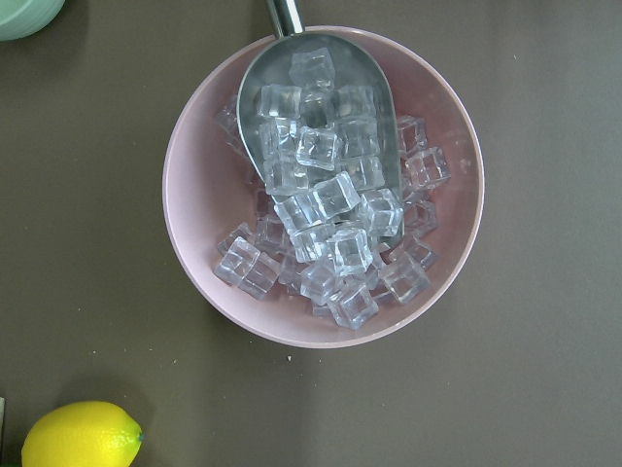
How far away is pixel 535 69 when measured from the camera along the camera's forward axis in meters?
0.36

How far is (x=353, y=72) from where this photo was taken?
0.28 meters

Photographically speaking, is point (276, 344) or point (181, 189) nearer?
point (181, 189)

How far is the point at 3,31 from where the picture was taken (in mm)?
358

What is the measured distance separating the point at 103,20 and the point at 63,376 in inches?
12.49

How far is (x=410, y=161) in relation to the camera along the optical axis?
0.32m

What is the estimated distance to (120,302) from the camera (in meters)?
0.39

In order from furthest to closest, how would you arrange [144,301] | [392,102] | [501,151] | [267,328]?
[144,301] → [501,151] → [267,328] → [392,102]

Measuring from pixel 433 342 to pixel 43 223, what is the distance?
354 mm

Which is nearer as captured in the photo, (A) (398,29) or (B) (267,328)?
(B) (267,328)

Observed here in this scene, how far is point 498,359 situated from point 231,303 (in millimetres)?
216

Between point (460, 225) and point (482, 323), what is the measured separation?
112 millimetres

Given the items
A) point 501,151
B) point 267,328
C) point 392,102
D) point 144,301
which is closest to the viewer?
point 392,102

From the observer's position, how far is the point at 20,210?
404 millimetres

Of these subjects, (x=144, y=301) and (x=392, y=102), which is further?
(x=144, y=301)

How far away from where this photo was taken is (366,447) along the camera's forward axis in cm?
36.4

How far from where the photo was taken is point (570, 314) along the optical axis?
35.1 centimetres

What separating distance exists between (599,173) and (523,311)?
0.12 metres

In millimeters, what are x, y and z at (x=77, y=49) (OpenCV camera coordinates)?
(-211, -165, 403)

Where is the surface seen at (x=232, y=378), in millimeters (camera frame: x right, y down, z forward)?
(-67, 123, 378)

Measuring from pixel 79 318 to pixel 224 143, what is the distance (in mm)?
208

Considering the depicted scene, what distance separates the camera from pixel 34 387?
1.300ft

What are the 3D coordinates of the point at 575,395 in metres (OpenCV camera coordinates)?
(0.205, 0.127, 0.348)
